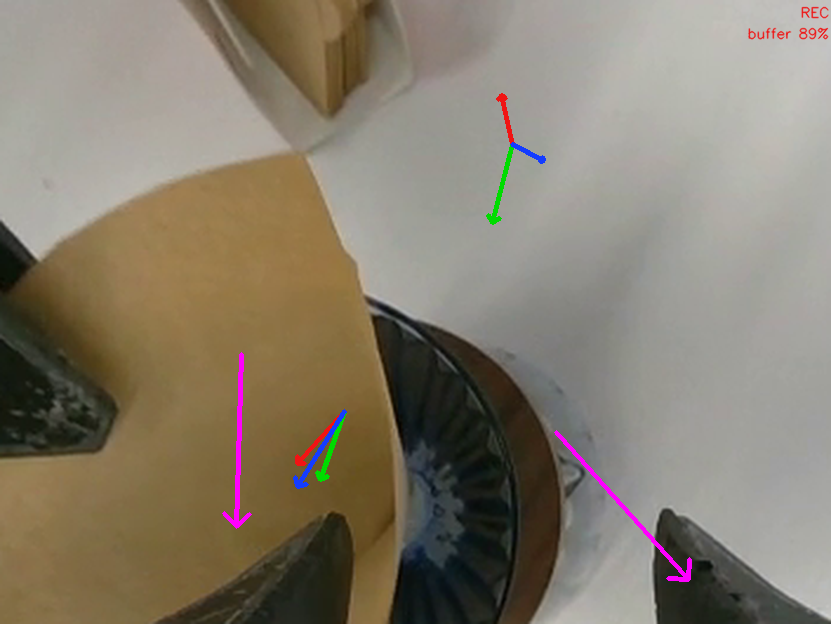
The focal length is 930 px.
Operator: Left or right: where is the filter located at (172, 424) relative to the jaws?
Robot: left
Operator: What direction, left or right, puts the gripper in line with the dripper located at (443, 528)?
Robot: left
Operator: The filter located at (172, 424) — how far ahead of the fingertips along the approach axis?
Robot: 2.7 cm
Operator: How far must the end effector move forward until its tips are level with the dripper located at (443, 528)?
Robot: 2.6 cm
